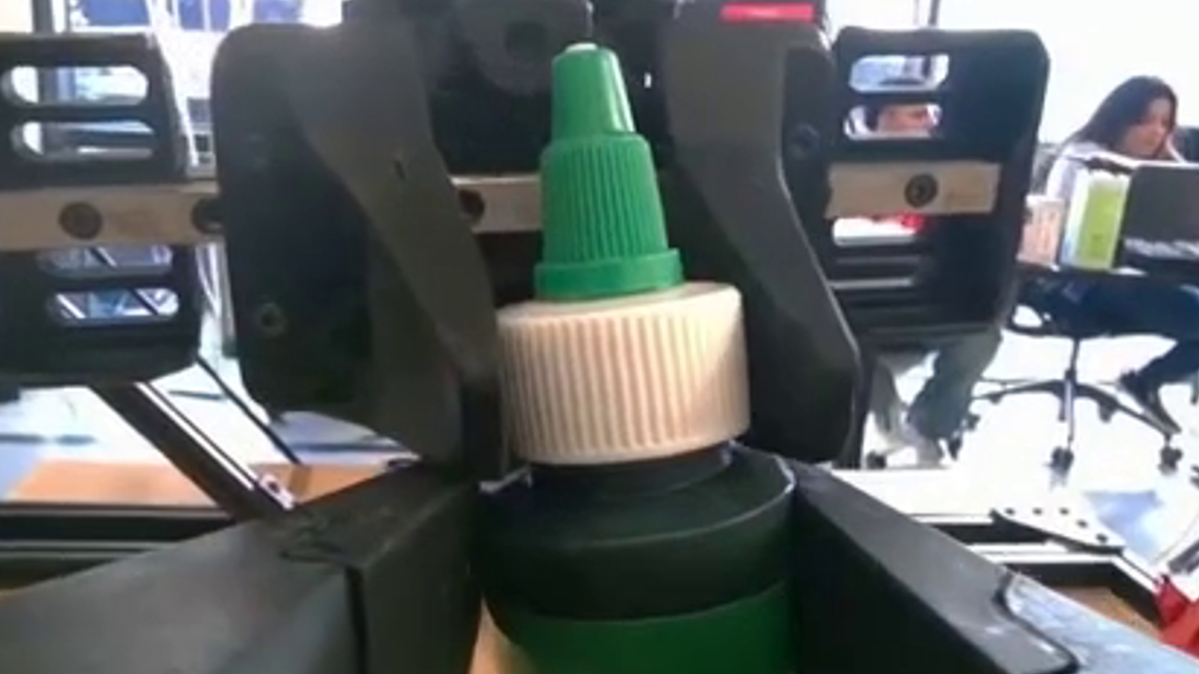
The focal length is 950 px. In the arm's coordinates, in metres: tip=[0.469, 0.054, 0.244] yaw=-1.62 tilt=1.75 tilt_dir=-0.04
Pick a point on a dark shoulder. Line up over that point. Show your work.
Dark shoulder: at (631, 535)
Spot straight below the gripper: (635, 489)
Gap right in the picture ≈ -0.002 m
Gap up in the picture ≈ -0.022 m
Picture right, in the arm's axes = (cos(yaw), sin(yaw)) = (cos(-1.62), sin(-1.62)) = (-0.049, -0.999)
Picture up, in the arm's axes = (-sin(yaw), cos(yaw)) = (0.999, -0.049)
Move = gap right × picture right + gap up × picture up = -0.002 × (-0.049, -0.999) + (-0.022) × (0.999, -0.049) = (-0.022, 0.003) m
Target = tip + move = (0.469, 0.054) + (-0.022, 0.003) = (0.447, 0.057) m
Distance to move = √((-0.022)² + 0.003²) = 0.022 m
Lined up before moving (within 0.02 m)? 0.022 ≥ 0.02, so no
